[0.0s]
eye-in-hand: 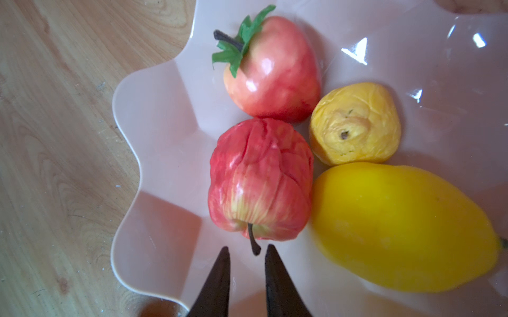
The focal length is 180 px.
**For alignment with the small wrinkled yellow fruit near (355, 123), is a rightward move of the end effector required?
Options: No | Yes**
Yes

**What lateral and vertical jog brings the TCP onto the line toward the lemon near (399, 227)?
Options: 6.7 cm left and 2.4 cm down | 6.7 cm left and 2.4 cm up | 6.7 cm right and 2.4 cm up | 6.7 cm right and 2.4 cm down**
6.7 cm right and 2.4 cm up

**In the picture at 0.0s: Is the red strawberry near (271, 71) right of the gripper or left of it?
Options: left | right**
right

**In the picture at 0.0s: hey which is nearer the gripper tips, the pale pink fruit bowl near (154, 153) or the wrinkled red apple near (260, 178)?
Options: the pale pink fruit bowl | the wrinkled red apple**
the wrinkled red apple

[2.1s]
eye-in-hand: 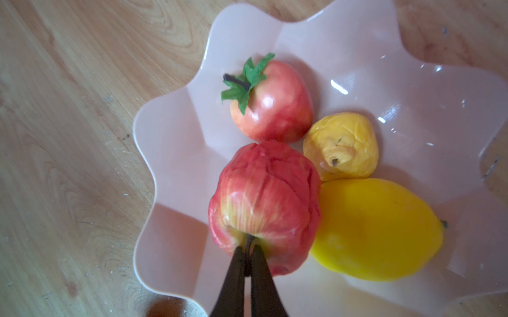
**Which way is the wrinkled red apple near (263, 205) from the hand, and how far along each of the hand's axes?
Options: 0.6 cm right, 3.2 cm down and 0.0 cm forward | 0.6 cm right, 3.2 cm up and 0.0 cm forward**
0.6 cm right, 3.2 cm up and 0.0 cm forward

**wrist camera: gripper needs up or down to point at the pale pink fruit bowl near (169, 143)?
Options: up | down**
up

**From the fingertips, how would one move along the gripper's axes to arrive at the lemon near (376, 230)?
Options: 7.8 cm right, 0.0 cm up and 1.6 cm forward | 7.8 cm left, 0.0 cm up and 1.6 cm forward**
7.8 cm right, 0.0 cm up and 1.6 cm forward

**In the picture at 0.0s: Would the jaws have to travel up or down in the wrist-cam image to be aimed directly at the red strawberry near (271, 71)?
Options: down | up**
up

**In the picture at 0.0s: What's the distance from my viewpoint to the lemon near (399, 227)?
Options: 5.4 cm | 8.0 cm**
8.0 cm

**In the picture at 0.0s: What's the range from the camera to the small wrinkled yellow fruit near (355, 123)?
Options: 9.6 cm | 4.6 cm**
9.6 cm

